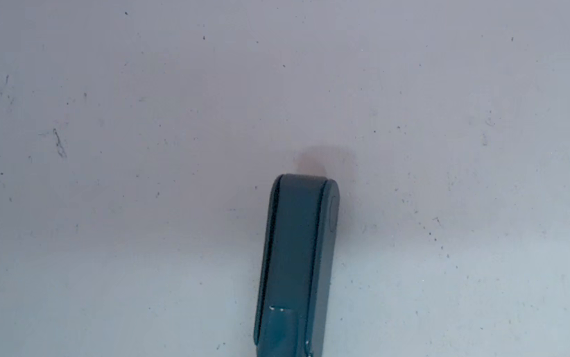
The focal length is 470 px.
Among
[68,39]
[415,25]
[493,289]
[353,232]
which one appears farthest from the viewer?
[68,39]

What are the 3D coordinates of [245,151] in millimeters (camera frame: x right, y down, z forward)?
(-17, -11, 261)

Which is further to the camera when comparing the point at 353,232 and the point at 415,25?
the point at 415,25

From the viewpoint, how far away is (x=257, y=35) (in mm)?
278

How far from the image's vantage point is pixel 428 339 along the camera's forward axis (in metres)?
0.209

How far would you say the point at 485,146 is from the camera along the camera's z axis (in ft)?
0.741

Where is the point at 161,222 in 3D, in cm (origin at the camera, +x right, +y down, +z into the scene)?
(-6.0, 2.3, 26.3)

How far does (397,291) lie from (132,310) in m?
0.135

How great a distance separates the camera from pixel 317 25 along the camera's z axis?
269 mm

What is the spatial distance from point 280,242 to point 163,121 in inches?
4.11

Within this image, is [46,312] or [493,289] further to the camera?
[46,312]

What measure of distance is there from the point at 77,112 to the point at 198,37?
75 mm

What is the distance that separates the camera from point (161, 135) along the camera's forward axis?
0.277 metres

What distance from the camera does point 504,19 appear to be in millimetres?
241

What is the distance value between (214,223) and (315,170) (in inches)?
2.27

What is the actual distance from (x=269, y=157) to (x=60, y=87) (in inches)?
4.84

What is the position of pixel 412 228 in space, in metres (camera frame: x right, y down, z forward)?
(0.064, 0.023, 0.225)

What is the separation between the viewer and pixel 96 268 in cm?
26.7

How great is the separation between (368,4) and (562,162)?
129 millimetres

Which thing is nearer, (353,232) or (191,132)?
(353,232)

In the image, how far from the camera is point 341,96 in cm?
25.5

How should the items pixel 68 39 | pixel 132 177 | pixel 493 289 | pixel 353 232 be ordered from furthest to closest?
pixel 68 39
pixel 132 177
pixel 353 232
pixel 493 289

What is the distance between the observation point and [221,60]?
279 mm
